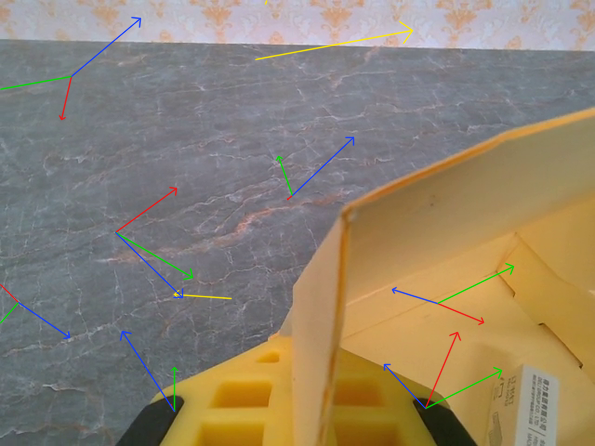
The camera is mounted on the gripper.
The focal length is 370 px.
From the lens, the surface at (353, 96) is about 35.7 cm away.
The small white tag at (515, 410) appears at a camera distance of 14.9 cm.
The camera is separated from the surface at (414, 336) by 19.3 cm.
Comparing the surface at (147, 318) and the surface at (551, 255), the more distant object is the surface at (147, 318).
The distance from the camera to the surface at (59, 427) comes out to 17.9 cm.
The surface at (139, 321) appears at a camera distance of 21.3 cm.
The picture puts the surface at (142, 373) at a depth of 19.4 cm.
